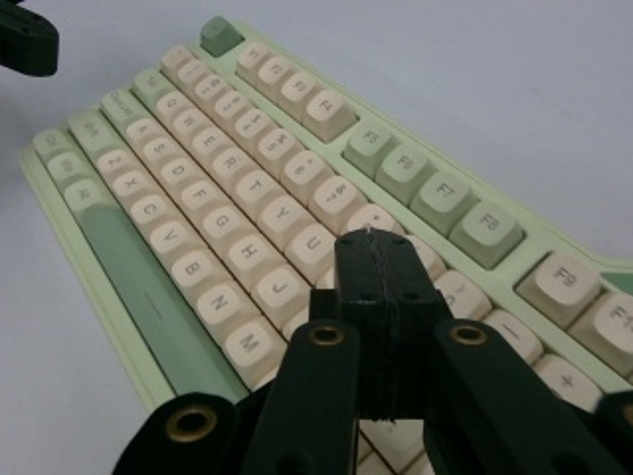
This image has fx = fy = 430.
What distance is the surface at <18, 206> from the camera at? 9.2 in
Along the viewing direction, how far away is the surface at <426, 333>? 3.0 in
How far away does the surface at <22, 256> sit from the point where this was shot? 8.4 in
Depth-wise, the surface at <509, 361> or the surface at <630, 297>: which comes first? The surface at <509, 361>
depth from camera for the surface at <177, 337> 5.7 in
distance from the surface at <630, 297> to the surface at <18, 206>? 10.8 in
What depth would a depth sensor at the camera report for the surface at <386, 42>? 10.5 in
